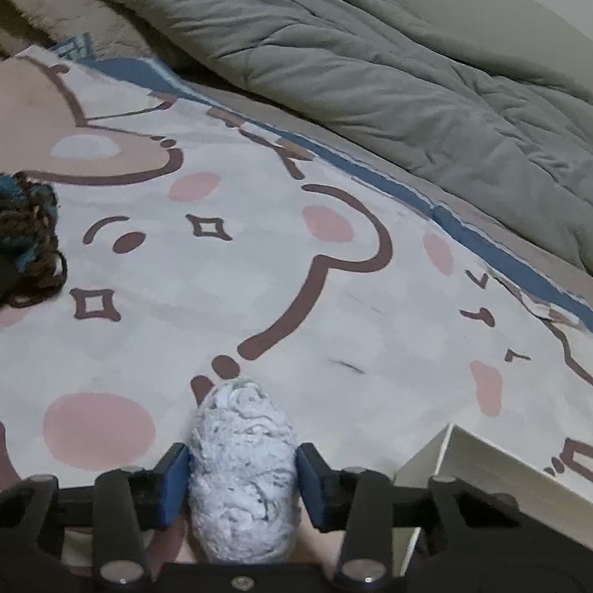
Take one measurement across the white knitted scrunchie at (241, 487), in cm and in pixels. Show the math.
Actual size ~ 3.4 cm
Edge pixels: (190, 473), (295, 469)
Size in pixels = sqrt((295 - 190)**2 + (473 - 469)**2) = 105 px
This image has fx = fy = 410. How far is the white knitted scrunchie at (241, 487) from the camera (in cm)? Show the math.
Distance from the camera = focal length * actual size / size in pixels = 410 * 3.4 / 105 = 13.3 cm
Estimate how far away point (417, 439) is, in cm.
20.8
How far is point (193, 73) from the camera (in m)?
0.531
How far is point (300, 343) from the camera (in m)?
0.228
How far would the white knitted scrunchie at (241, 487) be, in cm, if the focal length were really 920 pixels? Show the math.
Distance from the camera = focal length * actual size / size in pixels = 920 * 3.4 / 105 = 29.8 cm
